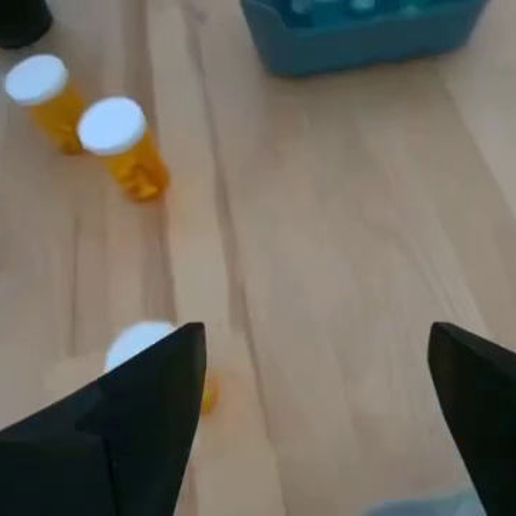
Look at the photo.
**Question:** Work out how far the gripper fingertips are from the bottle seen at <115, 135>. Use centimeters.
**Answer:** 24.2 centimeters

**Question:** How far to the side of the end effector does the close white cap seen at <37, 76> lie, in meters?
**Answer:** 0.182 meters to the left

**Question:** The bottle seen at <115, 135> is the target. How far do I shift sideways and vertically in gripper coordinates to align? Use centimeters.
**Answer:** 11.2 centimeters to the left; 2.6 centimeters up

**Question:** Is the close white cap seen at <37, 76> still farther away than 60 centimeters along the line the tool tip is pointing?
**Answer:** Nope

